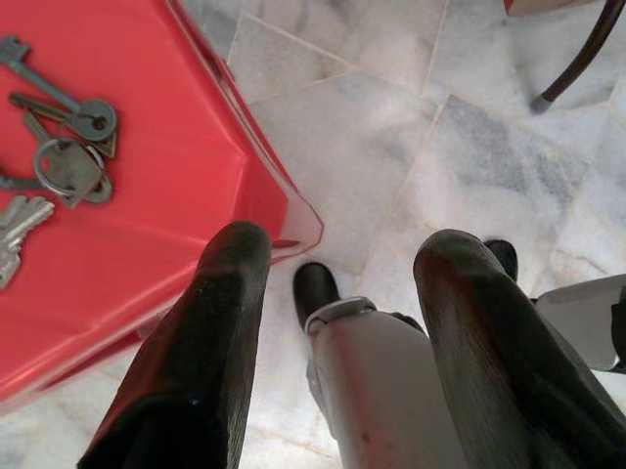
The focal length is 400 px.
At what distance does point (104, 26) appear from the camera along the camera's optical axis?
0.624 feet

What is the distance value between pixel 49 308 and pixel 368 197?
0.502m

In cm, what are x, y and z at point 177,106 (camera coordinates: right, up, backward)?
(-6.8, 6.2, -19.2)

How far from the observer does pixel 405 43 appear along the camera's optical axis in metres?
0.635

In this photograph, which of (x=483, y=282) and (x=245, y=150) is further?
(x=245, y=150)

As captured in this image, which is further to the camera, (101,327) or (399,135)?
(399,135)

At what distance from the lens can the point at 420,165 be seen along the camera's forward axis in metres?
0.640

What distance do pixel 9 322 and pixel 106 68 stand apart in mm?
132

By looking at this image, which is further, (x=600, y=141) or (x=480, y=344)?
(x=600, y=141)

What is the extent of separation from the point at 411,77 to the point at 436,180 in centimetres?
17.0

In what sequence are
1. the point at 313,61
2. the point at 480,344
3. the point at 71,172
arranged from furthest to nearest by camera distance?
the point at 313,61 > the point at 71,172 > the point at 480,344

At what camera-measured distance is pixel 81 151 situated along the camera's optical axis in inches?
7.24

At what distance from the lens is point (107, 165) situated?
19.0cm

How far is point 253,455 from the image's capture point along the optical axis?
2.060 feet

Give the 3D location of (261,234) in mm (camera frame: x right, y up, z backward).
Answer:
(-15, 0, -104)

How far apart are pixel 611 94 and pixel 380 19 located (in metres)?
0.403

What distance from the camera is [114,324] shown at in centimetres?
19.4

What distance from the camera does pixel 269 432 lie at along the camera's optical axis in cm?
62.8

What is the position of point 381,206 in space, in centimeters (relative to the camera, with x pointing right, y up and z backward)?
(10.2, 4.4, -63.8)

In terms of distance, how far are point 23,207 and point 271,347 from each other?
0.485 metres

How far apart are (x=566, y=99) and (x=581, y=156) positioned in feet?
0.321

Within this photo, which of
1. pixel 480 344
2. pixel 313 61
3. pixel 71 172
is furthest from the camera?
pixel 313 61

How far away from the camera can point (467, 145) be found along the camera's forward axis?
2.110 ft
